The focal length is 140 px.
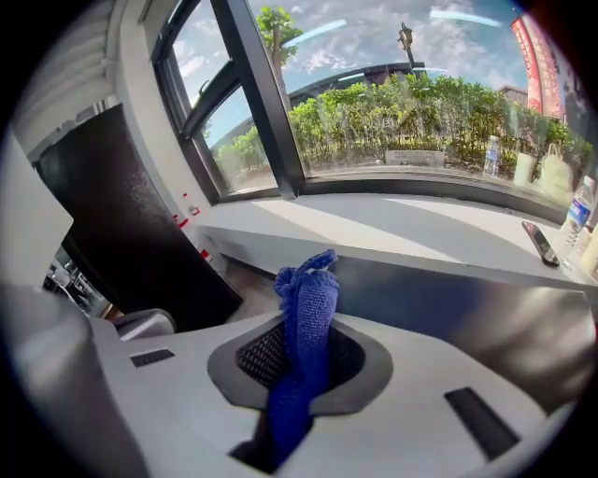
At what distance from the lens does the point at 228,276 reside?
962 mm

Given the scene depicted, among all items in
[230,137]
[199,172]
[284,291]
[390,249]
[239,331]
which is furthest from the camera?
[199,172]

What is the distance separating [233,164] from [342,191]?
80.9cm

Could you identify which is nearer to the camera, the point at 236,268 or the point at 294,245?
the point at 294,245

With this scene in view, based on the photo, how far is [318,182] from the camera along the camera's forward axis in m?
0.58

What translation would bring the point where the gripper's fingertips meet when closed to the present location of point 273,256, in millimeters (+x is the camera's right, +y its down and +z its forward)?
(-116, 6, 457)

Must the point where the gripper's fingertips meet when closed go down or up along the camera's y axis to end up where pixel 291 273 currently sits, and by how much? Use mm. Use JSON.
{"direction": "up", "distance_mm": 28}

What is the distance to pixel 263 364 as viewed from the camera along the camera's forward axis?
6.9 cm

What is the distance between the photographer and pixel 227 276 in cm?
96.6

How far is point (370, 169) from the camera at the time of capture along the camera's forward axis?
1.669 ft

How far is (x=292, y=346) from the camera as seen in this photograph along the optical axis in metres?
0.08

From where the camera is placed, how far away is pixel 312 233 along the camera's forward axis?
0.39 m

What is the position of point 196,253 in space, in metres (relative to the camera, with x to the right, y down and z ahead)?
(-0.449, 0.049, 0.511)

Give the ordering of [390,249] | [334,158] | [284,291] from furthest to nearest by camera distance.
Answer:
[334,158] > [390,249] > [284,291]

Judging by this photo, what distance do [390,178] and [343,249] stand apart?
33.1cm

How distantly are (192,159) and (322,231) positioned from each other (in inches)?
51.24

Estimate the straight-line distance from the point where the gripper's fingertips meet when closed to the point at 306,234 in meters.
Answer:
0.30

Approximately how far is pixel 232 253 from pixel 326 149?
814mm

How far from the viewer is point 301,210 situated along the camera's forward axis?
522mm

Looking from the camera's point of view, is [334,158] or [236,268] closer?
[334,158]

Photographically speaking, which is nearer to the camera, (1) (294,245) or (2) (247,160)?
(1) (294,245)

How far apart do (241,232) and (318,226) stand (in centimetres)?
33.3

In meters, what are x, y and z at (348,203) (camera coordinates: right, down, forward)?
(0.155, -0.136, 0.474)

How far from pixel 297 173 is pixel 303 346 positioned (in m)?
0.67

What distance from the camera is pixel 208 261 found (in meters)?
0.90

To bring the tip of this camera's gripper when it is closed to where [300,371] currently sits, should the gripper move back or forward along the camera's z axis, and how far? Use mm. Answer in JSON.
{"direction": "back", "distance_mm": 34}

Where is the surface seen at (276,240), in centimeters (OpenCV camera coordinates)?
(-9.1, -0.5, 45.9)
